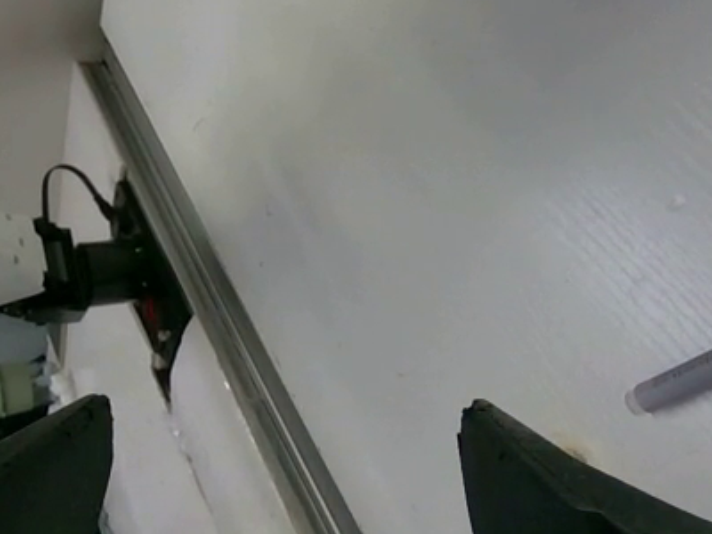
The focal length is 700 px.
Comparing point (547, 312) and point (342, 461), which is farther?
point (342, 461)

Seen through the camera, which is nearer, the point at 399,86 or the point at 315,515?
the point at 399,86

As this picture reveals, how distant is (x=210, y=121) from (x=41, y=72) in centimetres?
37.2

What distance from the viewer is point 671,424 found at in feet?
0.82

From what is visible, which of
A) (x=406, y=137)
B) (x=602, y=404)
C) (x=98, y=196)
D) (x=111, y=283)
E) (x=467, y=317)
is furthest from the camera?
(x=98, y=196)

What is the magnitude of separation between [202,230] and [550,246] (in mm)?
354

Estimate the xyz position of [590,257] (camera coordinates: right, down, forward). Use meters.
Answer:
(0.089, -0.003, 0.274)

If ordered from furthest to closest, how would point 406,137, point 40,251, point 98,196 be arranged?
point 98,196, point 40,251, point 406,137

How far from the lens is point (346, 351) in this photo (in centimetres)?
41.8

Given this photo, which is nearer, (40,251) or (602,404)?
(602,404)

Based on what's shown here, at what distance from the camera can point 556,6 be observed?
279 mm

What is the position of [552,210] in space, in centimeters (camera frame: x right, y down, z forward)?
(7.8, -2.2, 28.7)

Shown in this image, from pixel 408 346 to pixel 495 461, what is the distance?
25.0 cm

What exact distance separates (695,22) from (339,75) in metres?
0.20

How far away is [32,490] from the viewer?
4.01 inches

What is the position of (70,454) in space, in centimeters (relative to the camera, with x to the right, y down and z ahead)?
(-5.0, 3.3, 11.8)

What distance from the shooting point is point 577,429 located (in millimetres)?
284

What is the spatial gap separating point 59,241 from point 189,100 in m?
0.17

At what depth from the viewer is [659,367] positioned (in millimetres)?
254

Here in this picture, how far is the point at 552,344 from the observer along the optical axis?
29.2 centimetres

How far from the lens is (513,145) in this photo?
0.30 m

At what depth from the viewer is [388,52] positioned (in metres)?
0.36

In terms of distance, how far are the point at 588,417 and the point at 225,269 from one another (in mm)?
336
